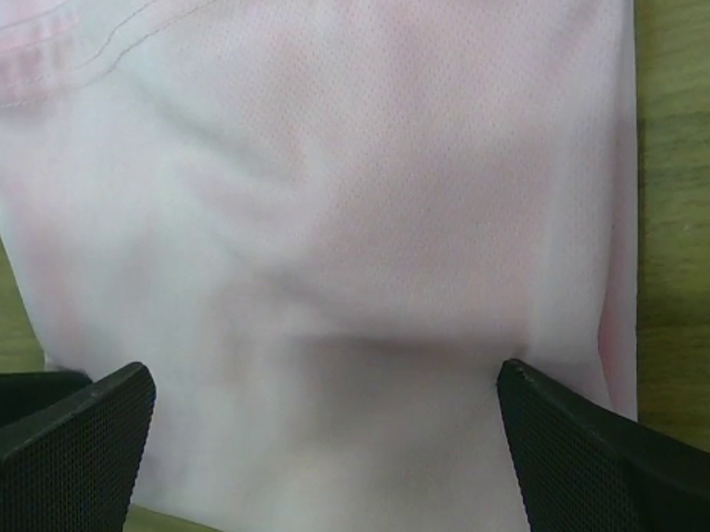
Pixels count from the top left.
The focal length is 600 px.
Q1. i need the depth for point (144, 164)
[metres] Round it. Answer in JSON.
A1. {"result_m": 0.20}

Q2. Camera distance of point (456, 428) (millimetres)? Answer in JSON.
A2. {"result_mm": 157}

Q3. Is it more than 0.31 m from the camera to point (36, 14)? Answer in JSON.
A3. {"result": false}

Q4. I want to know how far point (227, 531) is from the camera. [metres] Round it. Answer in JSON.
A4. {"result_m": 0.21}

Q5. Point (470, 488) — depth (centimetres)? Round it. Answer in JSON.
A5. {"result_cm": 16}

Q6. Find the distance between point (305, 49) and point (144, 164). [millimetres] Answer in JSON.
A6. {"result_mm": 76}

